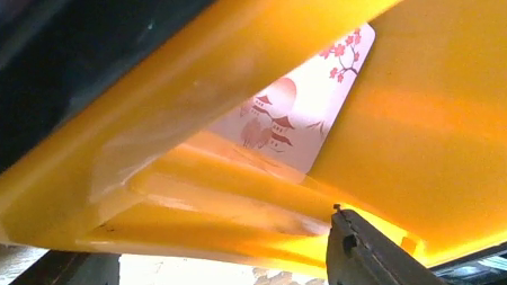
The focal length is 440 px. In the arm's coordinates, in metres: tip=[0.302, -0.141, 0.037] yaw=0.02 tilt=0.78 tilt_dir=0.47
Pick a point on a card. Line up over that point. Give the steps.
Card: pixel (285, 122)
Where the gripper would land: (221, 239)
Gap right in the image: about 0.041 m
Gap up in the image: about 0.016 m
Image right, in the arm's axes = (cos(yaw), sin(yaw)) = (cos(0.02), sin(0.02)) = (1.000, 0.020)
Image up, in the arm's axes = (-sin(yaw), cos(yaw)) = (-0.020, 1.000)
Move = gap right * image right + gap up * image up = 0.041 * (1.000, 0.020) + 0.016 * (-0.020, 1.000) = (0.041, 0.017) m
Goal = tip + move = (0.302, -0.141) + (0.041, 0.017) = (0.343, -0.124) m
Length of the move = sqrt(0.041^2 + 0.017^2) = 0.044 m
Lined up already (within 0.02 m)? 0.044 >= 0.02, so no
